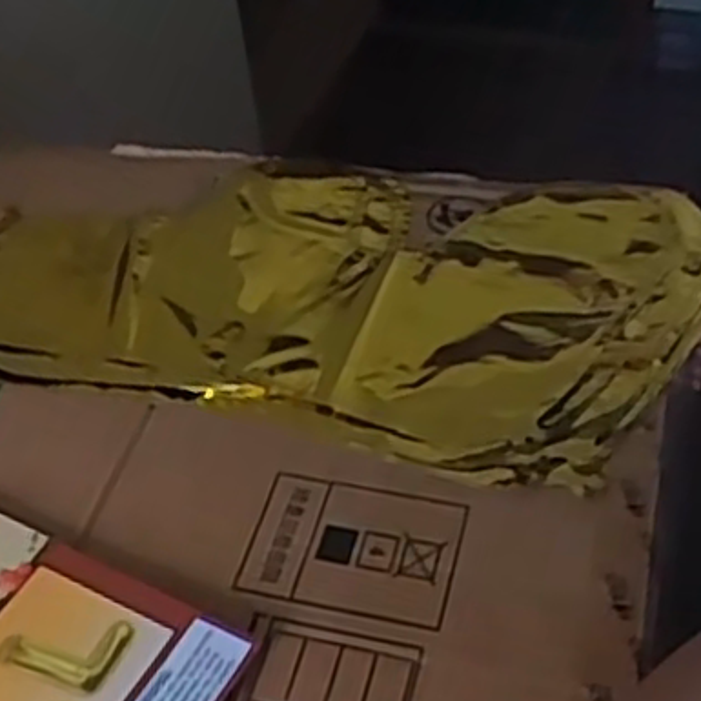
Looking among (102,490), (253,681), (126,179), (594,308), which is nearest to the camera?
(253,681)

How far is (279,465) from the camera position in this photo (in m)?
0.56

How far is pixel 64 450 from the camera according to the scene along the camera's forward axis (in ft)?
1.88

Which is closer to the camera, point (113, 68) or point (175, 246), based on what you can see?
point (175, 246)

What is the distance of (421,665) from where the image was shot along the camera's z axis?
483mm

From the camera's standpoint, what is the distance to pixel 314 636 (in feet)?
1.62

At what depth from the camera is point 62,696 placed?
470 millimetres

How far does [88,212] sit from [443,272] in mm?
237

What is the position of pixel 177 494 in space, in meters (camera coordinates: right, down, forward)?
(-0.082, 0.068, 0.553)

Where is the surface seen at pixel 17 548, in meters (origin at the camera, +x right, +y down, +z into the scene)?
(-0.150, 0.089, 0.527)

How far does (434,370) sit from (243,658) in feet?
0.64

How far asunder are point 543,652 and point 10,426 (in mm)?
285

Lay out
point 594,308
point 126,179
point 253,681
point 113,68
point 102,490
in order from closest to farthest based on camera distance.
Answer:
1. point 253,681
2. point 102,490
3. point 594,308
4. point 126,179
5. point 113,68

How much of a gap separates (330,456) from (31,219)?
287 millimetres

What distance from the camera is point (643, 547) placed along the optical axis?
1.714 feet

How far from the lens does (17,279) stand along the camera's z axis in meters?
0.71

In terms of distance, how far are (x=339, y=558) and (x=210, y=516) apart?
0.06 metres

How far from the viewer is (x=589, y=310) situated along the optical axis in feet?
2.10

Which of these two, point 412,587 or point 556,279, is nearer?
point 412,587

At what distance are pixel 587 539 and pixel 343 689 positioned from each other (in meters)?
0.13

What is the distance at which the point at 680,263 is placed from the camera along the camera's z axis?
0.67 m

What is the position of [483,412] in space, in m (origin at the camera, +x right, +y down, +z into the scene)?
(0.066, 0.031, 0.582)

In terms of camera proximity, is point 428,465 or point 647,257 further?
point 647,257
